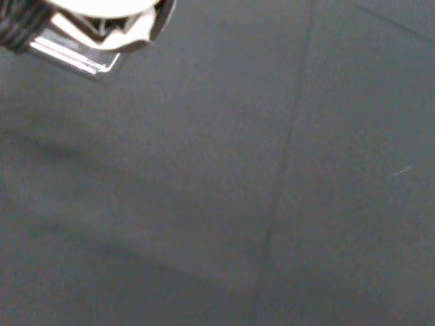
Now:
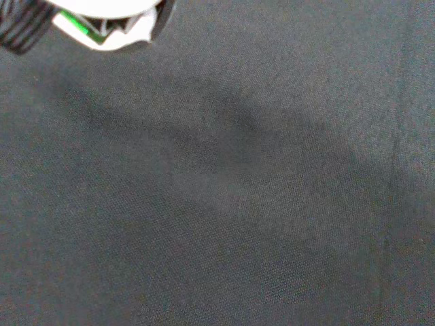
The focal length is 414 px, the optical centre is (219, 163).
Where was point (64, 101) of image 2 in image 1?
[101, 209]
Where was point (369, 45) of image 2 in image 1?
[263, 173]
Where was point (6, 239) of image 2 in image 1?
[77, 285]
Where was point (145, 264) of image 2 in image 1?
[144, 297]
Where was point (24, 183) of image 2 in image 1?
[83, 256]
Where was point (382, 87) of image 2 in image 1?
[268, 199]
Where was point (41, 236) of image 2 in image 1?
[93, 283]
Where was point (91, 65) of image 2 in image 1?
[114, 188]
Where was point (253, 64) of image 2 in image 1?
[200, 185]
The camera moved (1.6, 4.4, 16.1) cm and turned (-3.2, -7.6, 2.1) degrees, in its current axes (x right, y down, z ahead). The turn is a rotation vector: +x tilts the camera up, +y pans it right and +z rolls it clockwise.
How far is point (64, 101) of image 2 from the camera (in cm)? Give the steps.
In image 1: (101, 209)
Lens distortion: small
Corrected for the turn = (101, 209) rotated by (3.2, 7.6, -2.1) degrees = (160, 188)
Disparity in x = 160 − 64 = 96 px
Pixels from centre = 160 − 219 = -59 px
Depth = (focal length × move right − pixels from centre × move ahead) / disparity = (414 × 1.6 − (-59) × 16.1) / 96 = (662.4 − (-949.9)) / 96 = 1612.3 / 96 = 16.8 cm
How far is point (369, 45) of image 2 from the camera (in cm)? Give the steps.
In image 1: (263, 173)
Lens distortion: small
Corrected for the turn = (263, 173) rotated by (3.2, 7.6, -2.1) degrees = (320, 147)
Disparity in y = 147 − 45 = 102 px
Pixels from centre = 147 − 163 = -16 px
Depth = (focal length × move down − pixels from centre × move ahead) / disparity = (414 × 4.4 − (-16) × 16.1) / 102 = (1821.6 − (-257.6)) / 102 = 2079.2 / 102 = 20.4 cm
